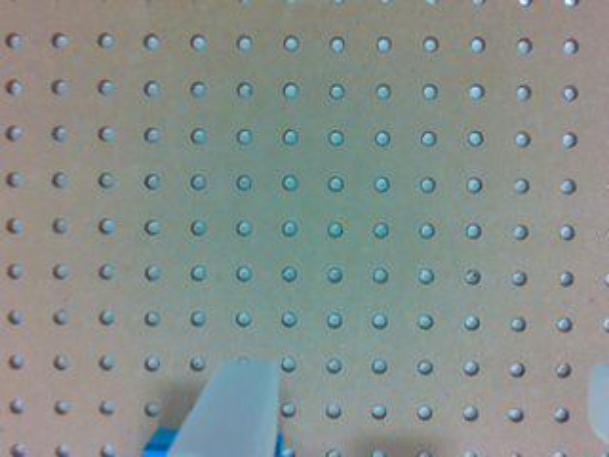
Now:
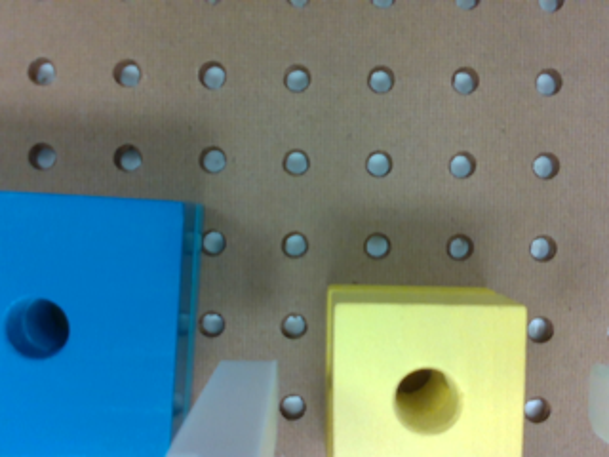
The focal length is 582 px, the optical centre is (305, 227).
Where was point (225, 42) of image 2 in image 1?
[295, 348]
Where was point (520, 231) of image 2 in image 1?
[457, 449]
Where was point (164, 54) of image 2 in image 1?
[262, 354]
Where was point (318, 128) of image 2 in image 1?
[345, 393]
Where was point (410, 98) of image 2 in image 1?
[395, 376]
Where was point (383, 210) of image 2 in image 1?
[381, 437]
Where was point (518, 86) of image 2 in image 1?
[454, 370]
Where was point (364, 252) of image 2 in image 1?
out of view
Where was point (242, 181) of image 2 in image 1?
[304, 422]
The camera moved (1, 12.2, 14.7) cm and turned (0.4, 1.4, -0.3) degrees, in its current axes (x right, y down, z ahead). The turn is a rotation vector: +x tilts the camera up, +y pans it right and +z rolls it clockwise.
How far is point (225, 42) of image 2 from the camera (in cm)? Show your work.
Same point in image 1: (295, 348)
Lens distortion: small
With the camera's turn undone = (295, 348) rotated by (-0.4, -1.4, 0.3) degrees = (280, 352)
Disparity in y = 352 − 42 = 310 px
Pixels from centre = 352 − 227 = 125 px
Depth = (focal length × move down − pixels from centre × move ahead) ÷ disparity = (582 × 12.2 − 125 × 14.7) ÷ 310 = (7100.4 − 1837.5) ÷ 310 = 5262.9 ÷ 310 = 17.0 cm
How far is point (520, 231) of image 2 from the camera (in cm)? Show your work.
Same point in image 1: (457, 449)
Lens distortion: small
With the camera's turn undone = (457, 449) rotated by (-0.4, -1.4, 0.3) degrees = (441, 453)
Disparity in y = 453 − 231 = 222 px
Pixels from centre = 453 − 227 = 226 px
Depth = (focal length × move down − pixels from centre × move ahead) ÷ disparity = (582 × 12.2 − 226 × 14.7) ÷ 222 = (7100.4 − 3322.2) ÷ 222 = 3778.2 ÷ 222 = 17.0 cm
